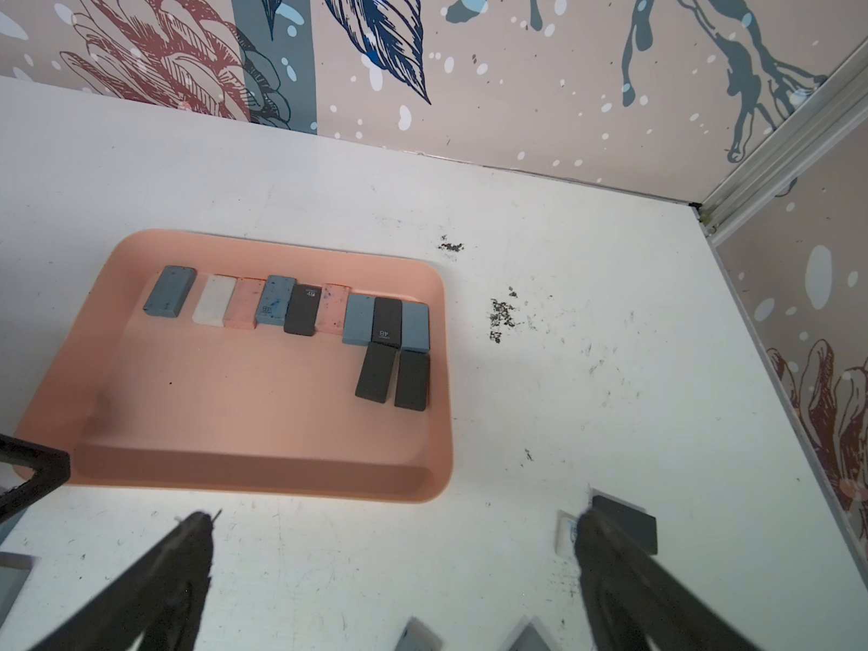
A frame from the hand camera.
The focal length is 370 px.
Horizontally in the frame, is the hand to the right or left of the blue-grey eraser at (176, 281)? right
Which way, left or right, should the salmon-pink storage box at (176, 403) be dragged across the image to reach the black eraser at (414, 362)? right
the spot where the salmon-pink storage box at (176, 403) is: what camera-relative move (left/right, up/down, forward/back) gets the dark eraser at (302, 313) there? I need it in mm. 86 left, then 64 down, then 40 back
